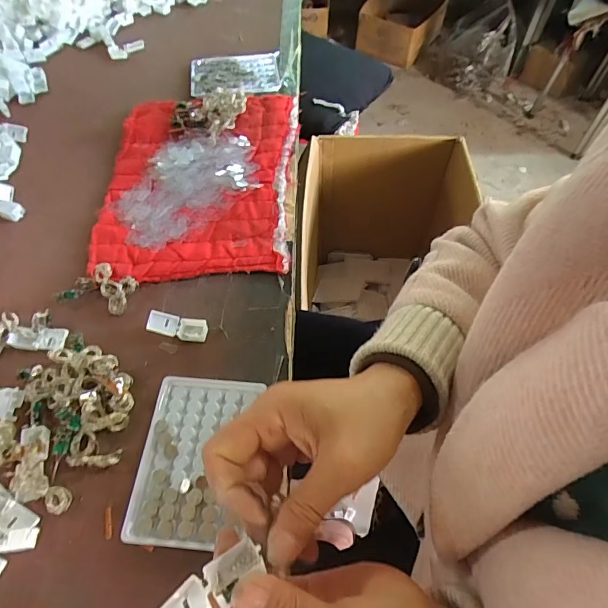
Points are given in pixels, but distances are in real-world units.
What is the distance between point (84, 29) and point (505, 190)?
1365 millimetres

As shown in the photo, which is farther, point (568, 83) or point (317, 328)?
point (568, 83)

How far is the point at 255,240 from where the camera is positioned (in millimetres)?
463

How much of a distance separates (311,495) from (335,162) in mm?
859

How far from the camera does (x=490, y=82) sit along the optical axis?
5.939 feet

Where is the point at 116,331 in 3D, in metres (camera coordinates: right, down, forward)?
(-0.185, 0.027, 0.416)

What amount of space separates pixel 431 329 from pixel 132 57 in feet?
2.251

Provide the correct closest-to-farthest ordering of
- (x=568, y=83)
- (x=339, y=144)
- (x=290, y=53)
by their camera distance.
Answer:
(x=290, y=53) < (x=339, y=144) < (x=568, y=83)

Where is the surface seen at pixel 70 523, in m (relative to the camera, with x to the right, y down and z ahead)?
(-0.180, 0.169, 0.324)

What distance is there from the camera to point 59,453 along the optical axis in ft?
1.115

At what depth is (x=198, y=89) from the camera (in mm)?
615

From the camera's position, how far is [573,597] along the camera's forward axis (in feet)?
0.584

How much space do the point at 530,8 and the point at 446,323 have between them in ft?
6.650

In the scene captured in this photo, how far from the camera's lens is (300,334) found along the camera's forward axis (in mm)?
569

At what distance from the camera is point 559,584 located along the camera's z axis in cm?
18.6

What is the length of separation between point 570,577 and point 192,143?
0.553 meters

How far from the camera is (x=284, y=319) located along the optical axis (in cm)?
41.8

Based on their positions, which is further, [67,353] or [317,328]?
[317,328]

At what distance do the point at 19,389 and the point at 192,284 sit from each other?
0.588 feet

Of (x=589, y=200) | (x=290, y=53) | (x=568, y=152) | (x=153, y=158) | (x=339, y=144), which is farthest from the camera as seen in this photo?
(x=568, y=152)

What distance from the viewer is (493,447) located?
20.5 centimetres

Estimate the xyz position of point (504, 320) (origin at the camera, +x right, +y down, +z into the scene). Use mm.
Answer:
(112, 9, 236)

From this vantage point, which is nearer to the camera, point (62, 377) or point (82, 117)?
point (62, 377)
